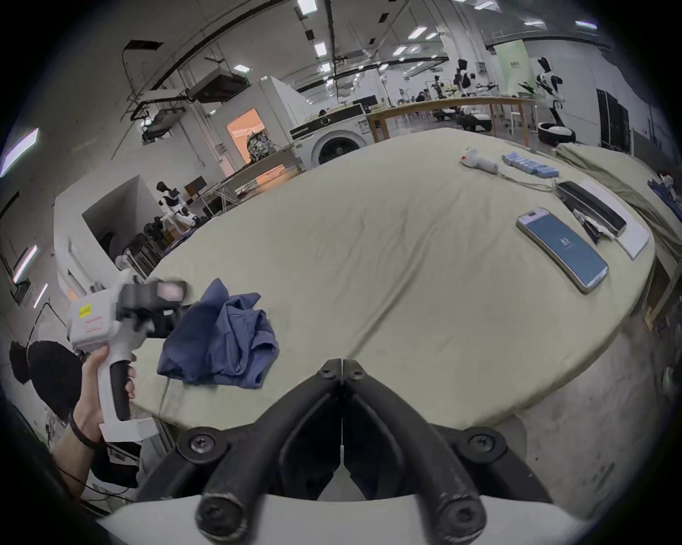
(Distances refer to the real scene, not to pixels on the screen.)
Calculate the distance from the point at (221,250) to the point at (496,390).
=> 0.745 m
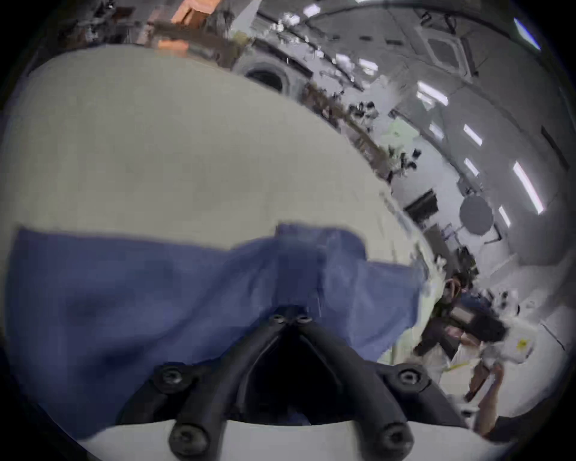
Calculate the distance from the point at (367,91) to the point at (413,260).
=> 7.329 m
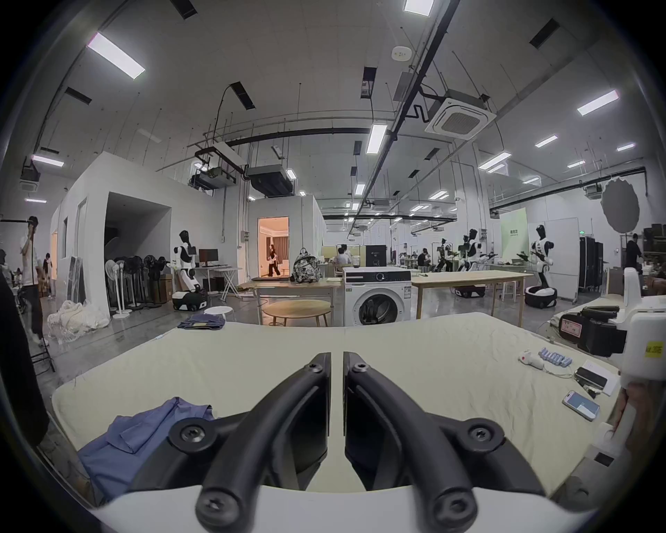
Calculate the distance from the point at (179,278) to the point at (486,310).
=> 6.914 m
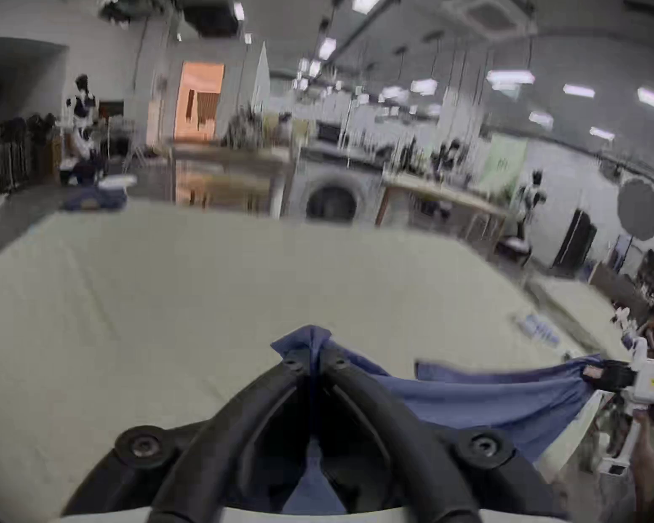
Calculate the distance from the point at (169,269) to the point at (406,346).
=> 0.610 m
